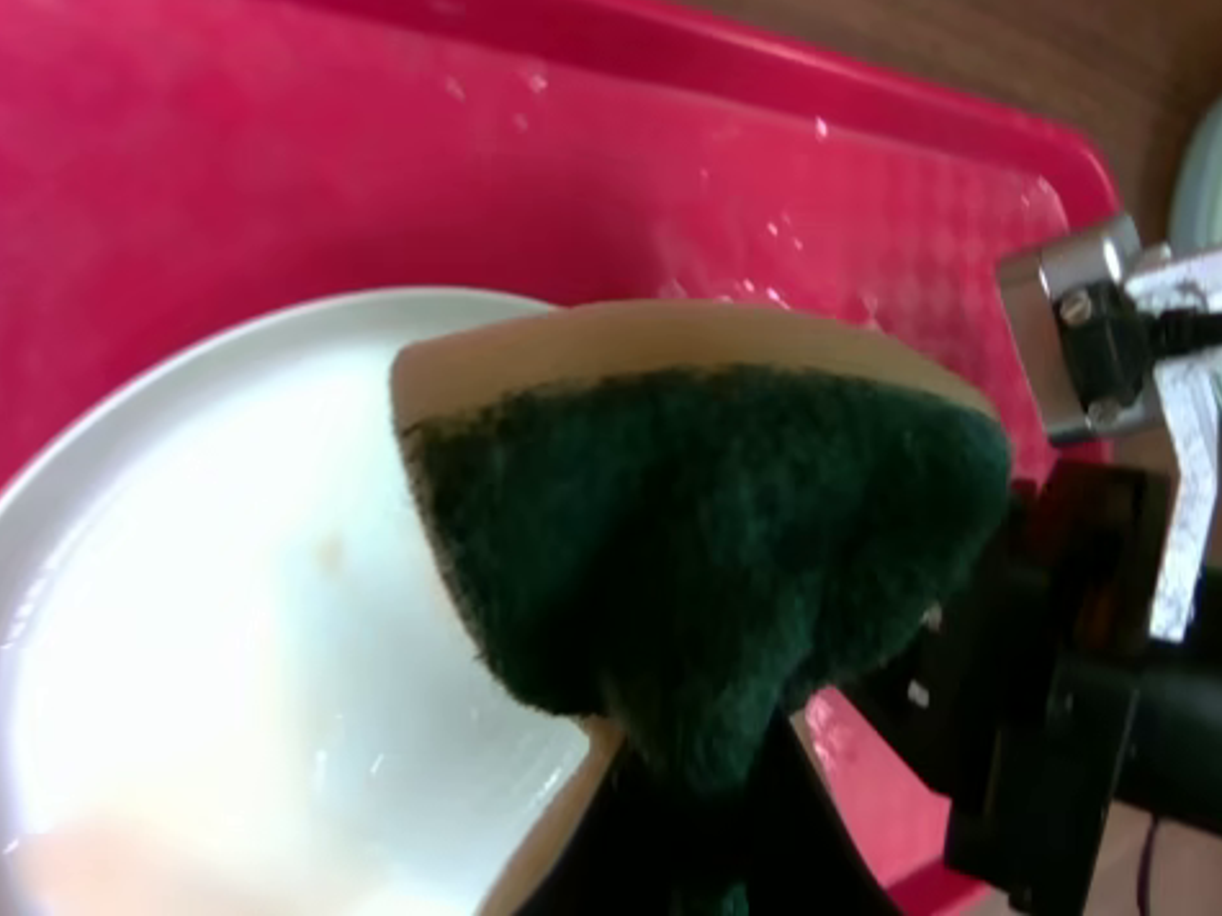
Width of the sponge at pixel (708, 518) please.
3.4 cm.
